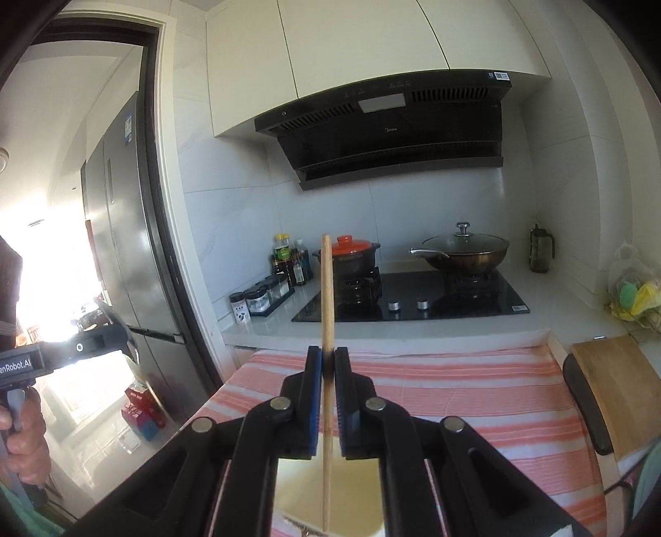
From the camera, how far is the chopstick near (328, 330)?
1: 127 mm
2: 217 mm
1: 127 mm
Which has the lower depth value, the surface at (401, 160) or the holder near (351, 496)?
1: the holder near (351, 496)
2: the surface at (401, 160)
1: the holder near (351, 496)
Is the surface at (198, 108) nearer the camera than the surface at (519, 351), or is it the reverse?
1: the surface at (198, 108)
2: the surface at (519, 351)
2: the surface at (519, 351)
What's the depth of the surface at (484, 119) in this frame?
1: 324 mm
2: 84 mm
3: 165 mm
4: 634 mm
4: 634 mm
